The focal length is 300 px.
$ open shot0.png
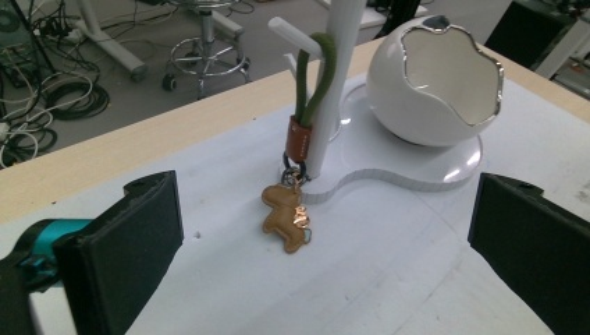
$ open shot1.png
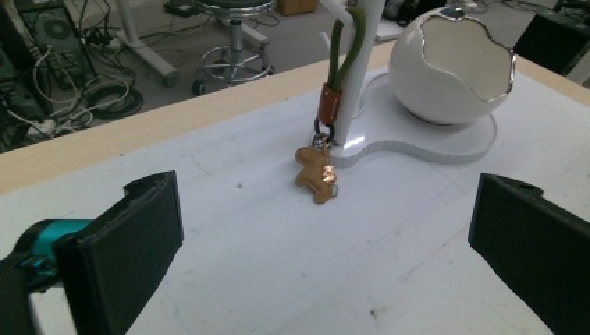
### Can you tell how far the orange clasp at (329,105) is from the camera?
26.9 cm.

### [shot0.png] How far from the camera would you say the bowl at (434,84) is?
34.2 cm.

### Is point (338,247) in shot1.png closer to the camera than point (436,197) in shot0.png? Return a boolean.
True

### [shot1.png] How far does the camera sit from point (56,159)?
29.6 cm.

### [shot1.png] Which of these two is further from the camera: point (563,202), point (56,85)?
Point (56,85).

